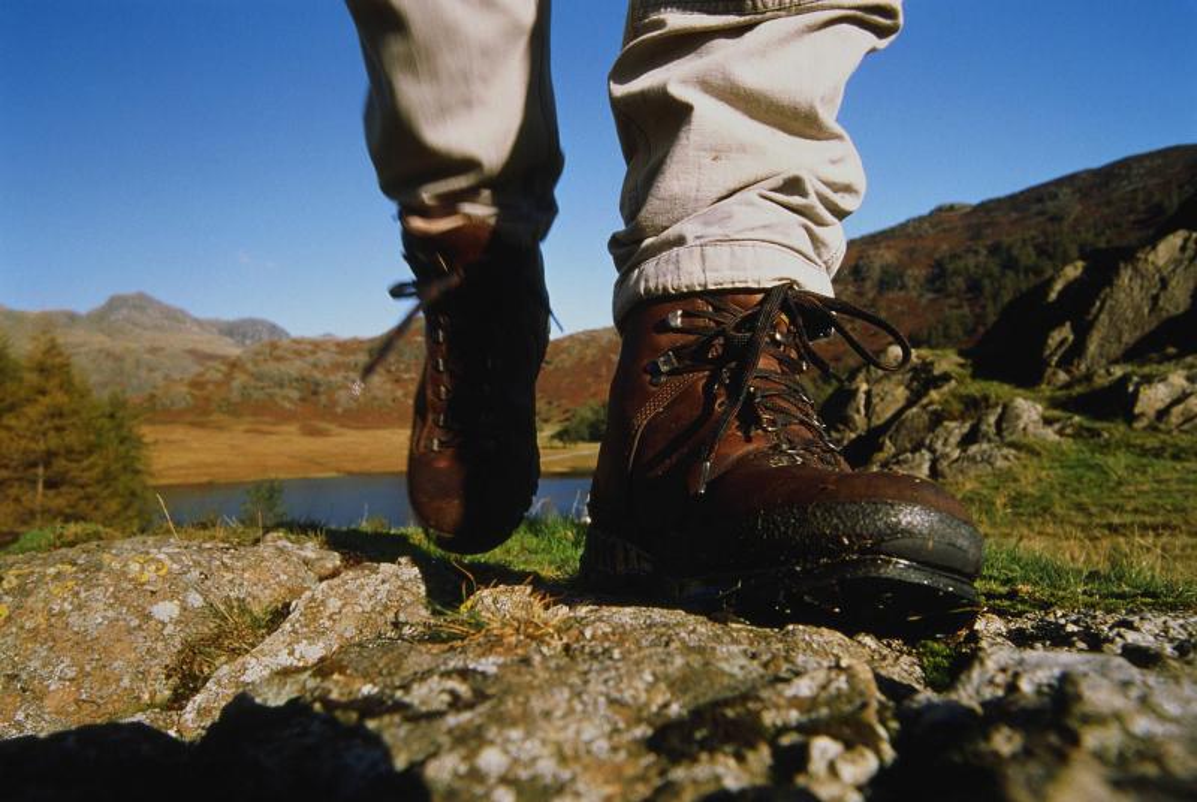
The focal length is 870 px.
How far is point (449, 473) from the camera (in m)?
0.621
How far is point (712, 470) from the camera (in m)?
0.547
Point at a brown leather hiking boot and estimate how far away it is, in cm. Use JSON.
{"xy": [759, 473], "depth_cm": 53.7}
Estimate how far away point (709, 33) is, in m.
0.585
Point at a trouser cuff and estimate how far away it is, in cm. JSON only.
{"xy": [715, 273], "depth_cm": 57.0}
